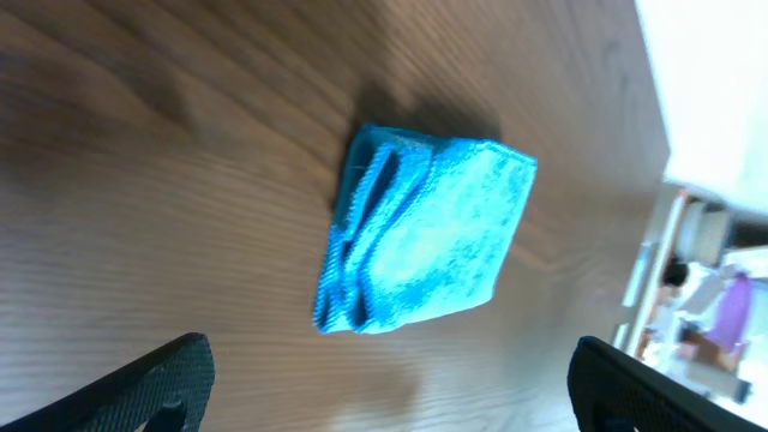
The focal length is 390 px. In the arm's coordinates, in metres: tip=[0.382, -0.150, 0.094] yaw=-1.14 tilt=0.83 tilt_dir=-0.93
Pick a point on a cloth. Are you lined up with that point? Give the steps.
Cloth: pixel (433, 192)
Where the gripper would land if lowered vertically: (201, 244)
Offset right in the picture ≈ 0.097 m
Offset up in the picture ≈ 0.014 m
Picture right, in the arm's axes = (cos(yaw), sin(yaw)) = (cos(-1.14), sin(-1.14)) = (0.418, -0.909)
Picture up, in the arm's axes = (-sin(yaw), cos(yaw)) = (0.909, 0.418)
Move = offset right · picture right + offset up · picture up = 0.097 · (0.418, -0.909) + 0.014 · (0.909, 0.418) = (0.053, -0.082) m
Goal = tip + move = (0.382, -0.150) + (0.053, -0.082) = (0.435, -0.232) m
Length of the move = √(0.053² + (-0.082)²) = 0.098 m
Lined up (within 0.02 m)? 0.098 ≥ 0.02, so no
